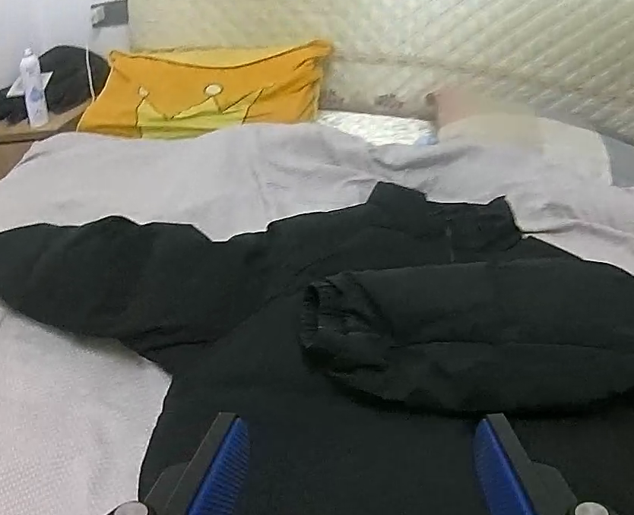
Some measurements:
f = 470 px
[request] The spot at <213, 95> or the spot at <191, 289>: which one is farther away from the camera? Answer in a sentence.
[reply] Of the spot at <213, 95> and the spot at <191, 289>, the one with the larger depth is the spot at <213, 95>.
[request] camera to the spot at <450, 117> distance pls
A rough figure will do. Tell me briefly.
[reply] The spot at <450, 117> is at a depth of 1.03 m.
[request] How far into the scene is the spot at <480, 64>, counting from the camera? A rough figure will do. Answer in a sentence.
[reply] The spot at <480, 64> lies at roughly 1.10 m from the camera.
